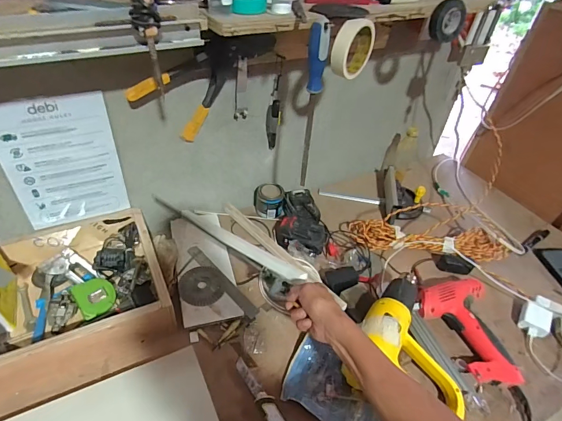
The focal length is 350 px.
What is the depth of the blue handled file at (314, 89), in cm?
64.6
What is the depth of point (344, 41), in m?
0.58
